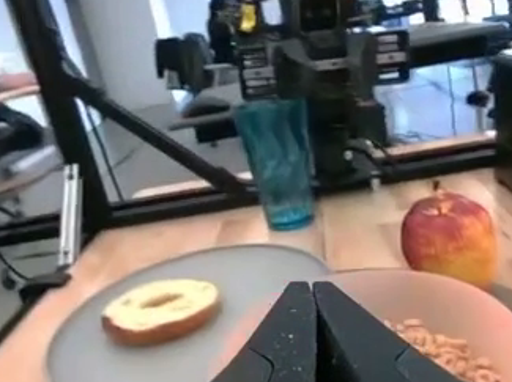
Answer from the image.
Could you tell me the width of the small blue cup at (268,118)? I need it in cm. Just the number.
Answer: 7.3
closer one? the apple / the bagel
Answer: apple
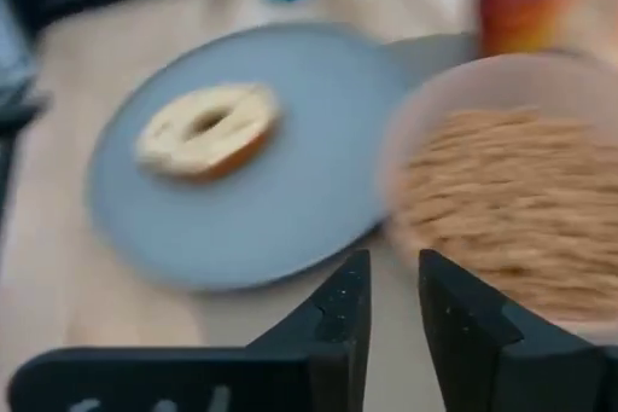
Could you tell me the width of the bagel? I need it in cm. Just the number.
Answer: 11.0
